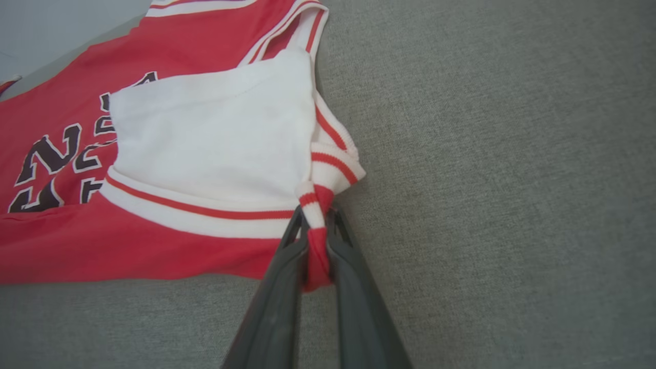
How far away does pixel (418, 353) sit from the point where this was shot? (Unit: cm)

9.3 centimetres.

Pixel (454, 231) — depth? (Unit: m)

0.105 metres.

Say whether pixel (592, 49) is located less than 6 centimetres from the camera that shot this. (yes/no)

No.

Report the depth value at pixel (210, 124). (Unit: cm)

14.8 centimetres.

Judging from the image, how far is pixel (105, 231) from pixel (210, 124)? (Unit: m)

0.083 metres.

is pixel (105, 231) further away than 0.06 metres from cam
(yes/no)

Yes.

